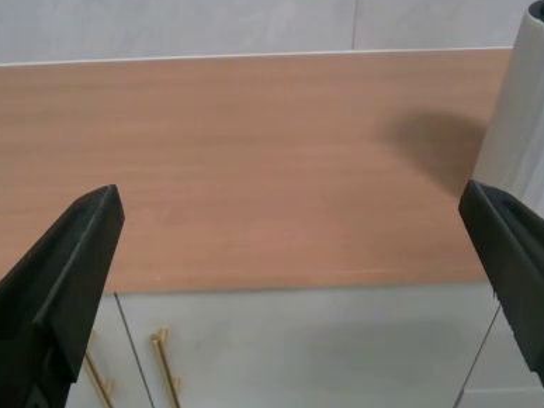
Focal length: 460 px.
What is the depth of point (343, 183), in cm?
48.9
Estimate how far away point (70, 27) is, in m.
0.802
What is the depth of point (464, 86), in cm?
69.6
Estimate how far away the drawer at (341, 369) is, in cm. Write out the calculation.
True span: about 36.2 cm
Endpoints: (145, 376), (469, 366)
Span in the image = sqrt((469 - 145)^2 + (376 - 366)^2) = 324 px
Distance from the camera = focal length * true span / span in the image = 460 * 36.2 / 324 = 51.4 cm
